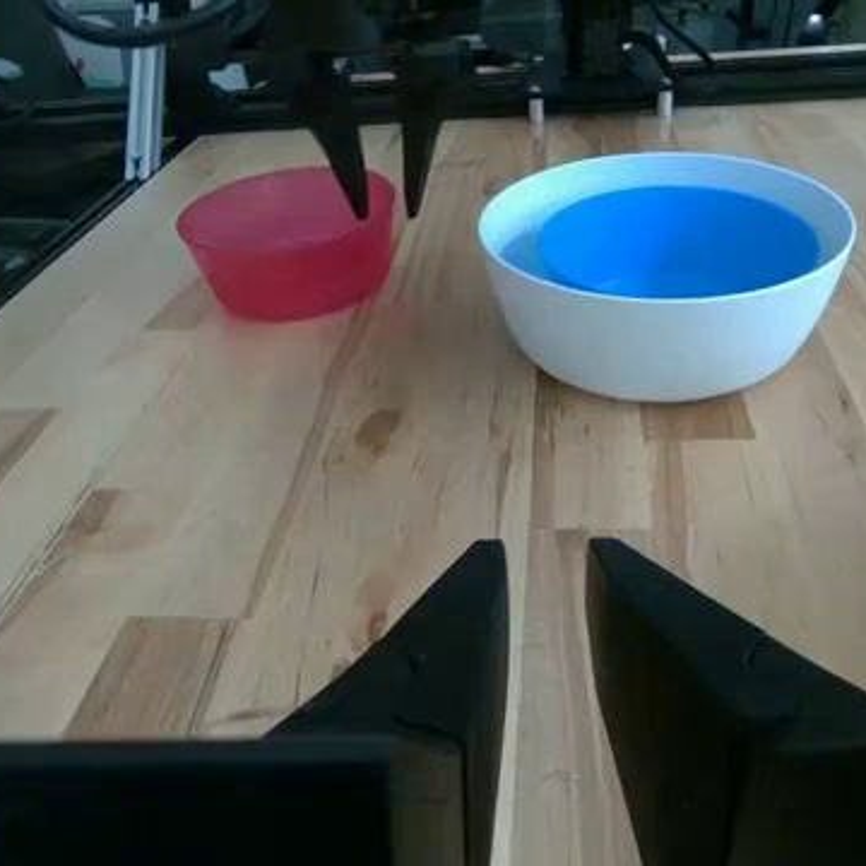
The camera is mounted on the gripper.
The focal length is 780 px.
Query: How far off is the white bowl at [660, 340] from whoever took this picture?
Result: ~29.8cm
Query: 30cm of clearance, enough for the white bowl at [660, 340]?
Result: yes
